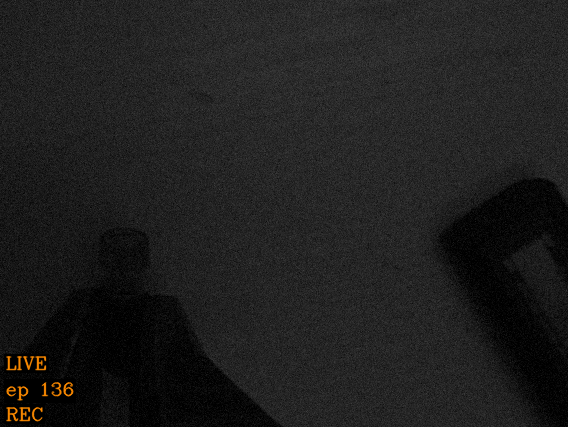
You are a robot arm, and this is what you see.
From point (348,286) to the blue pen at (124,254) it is 5.0 centimeters.
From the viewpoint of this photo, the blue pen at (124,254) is 14.3 centimeters away.
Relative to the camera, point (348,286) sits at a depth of 16.5 centimeters.
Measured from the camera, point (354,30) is 14.1 centimeters away.
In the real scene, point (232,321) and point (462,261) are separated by 4.8 centimeters, point to point.
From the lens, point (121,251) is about 14.3 centimeters away.
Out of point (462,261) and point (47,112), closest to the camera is point (47,112).
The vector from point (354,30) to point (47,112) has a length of 5.8 centimeters.
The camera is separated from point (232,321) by 16.2 centimeters.
